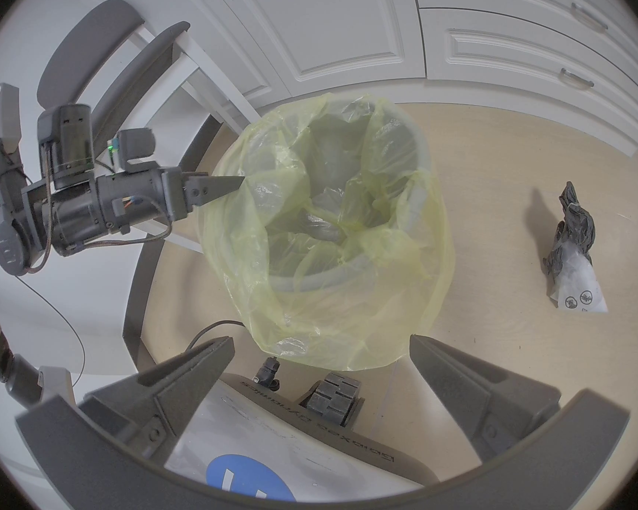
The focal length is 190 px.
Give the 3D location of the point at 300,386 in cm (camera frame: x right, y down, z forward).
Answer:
(-3.6, 26.3, 34.0)

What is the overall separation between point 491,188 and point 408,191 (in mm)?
347

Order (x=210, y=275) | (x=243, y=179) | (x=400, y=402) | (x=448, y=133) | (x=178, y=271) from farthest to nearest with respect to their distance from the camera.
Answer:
(x=178, y=271)
(x=210, y=275)
(x=448, y=133)
(x=400, y=402)
(x=243, y=179)

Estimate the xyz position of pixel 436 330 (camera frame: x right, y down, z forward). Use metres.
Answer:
(0.199, 0.130, 0.284)

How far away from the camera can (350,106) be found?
174mm

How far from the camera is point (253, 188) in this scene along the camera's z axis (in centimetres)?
20.1

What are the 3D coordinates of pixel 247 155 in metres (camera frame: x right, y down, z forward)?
(-0.086, -0.119, 0.206)

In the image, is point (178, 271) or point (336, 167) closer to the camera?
point (336, 167)

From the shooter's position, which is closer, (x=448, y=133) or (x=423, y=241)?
(x=423, y=241)

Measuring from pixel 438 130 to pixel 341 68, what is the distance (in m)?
0.301

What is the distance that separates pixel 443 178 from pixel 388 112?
273mm

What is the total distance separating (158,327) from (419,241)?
924 mm

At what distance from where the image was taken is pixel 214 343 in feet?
0.254

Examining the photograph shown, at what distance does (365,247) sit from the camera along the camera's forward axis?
0.123 meters

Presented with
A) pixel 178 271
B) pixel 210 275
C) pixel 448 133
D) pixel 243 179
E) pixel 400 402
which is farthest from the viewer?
pixel 178 271

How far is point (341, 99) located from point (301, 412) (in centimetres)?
33.7

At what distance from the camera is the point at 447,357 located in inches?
2.48

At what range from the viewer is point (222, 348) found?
78 millimetres

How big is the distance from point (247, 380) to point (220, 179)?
0.787ft

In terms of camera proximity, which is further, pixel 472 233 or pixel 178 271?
pixel 178 271

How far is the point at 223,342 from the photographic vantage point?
80mm

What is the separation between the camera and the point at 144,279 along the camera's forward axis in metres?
0.695

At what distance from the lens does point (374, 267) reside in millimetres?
119
